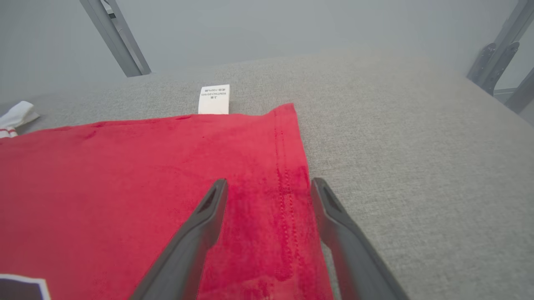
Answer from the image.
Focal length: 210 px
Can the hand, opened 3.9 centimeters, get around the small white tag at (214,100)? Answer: Yes.
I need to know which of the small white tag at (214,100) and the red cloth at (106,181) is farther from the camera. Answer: The small white tag.
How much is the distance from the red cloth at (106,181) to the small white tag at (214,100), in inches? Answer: 3.9 inches.
